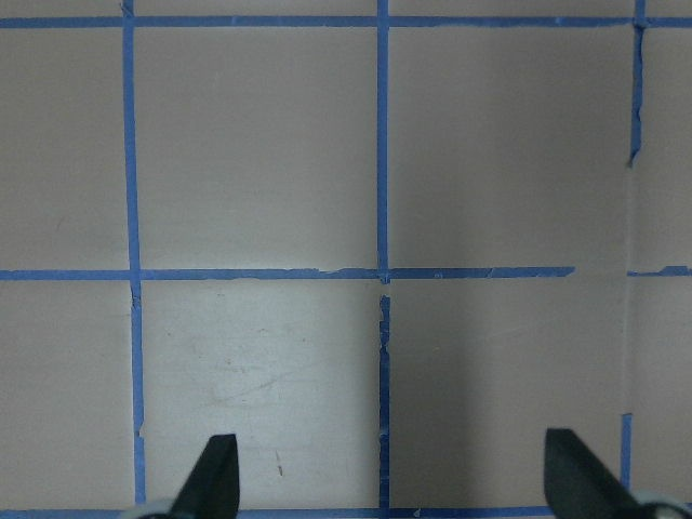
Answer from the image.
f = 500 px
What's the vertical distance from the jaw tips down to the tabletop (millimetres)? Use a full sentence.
The fingertips are 330 millimetres off the tabletop.
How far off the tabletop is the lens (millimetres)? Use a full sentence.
The lens's height over the tabletop is 487 millimetres.
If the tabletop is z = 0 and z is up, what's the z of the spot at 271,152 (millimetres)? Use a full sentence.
Measured up from the tabletop, the spot at 271,152 is at 0 millimetres.
